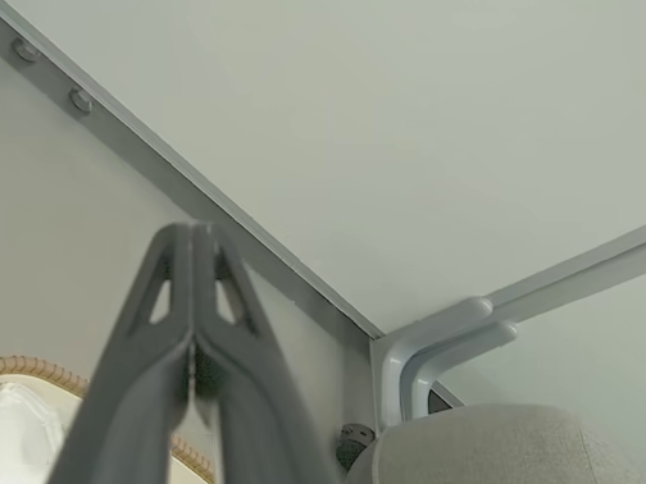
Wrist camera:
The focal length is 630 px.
For this image, is the surface at (262, 109) less than 410 millimetres away from the camera?
(A) No
(B) Yes
A
How far back is the surface at (369, 313) relative to the surface at (86, 122), as seen by the camera?
(A) 87 millimetres
(B) 619 millimetres
(C) 322 millimetres
(D) 168 millimetres
D
Less than 2000 millimetres from the camera: is that where the surface at (430, 356) is?
(A) No
(B) Yes
B
distance from camera to the surface at (481, 444)?
(A) 733 millimetres
(B) 1605 millimetres
(C) 335 millimetres
A
